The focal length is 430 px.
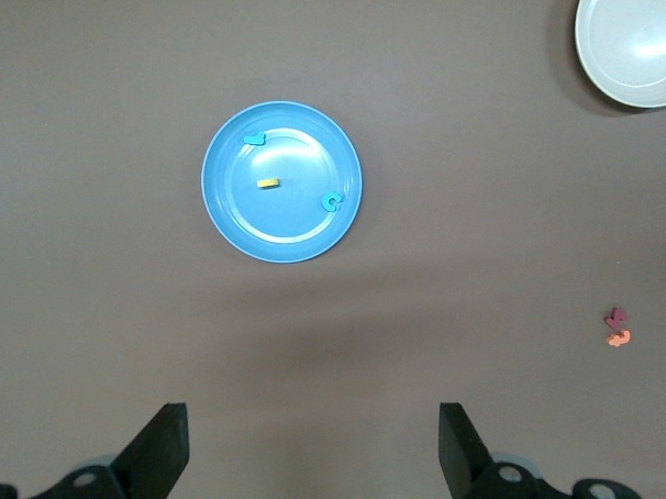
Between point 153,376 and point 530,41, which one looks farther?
point 153,376

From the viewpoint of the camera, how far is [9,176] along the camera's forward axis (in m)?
0.55

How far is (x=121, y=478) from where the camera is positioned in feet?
0.37

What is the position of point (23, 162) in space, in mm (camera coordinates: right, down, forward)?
(-391, -110, 542)

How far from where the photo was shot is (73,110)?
533 mm

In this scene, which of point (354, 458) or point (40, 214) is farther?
point (354, 458)

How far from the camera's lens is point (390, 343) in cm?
58.2

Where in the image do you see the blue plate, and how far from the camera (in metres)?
(296, 219), 0.549 metres

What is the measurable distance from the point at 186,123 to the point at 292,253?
21.0 centimetres

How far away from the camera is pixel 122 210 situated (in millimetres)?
552

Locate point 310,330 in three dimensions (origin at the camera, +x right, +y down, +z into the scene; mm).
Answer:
(-30, 109, 578)

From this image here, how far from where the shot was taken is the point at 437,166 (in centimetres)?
54.7

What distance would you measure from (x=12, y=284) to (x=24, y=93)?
24.4 centimetres

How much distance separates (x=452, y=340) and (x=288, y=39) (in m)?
0.45

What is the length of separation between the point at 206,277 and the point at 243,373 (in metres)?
0.14

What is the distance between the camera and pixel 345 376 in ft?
1.93

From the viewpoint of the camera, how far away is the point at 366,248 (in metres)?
0.56
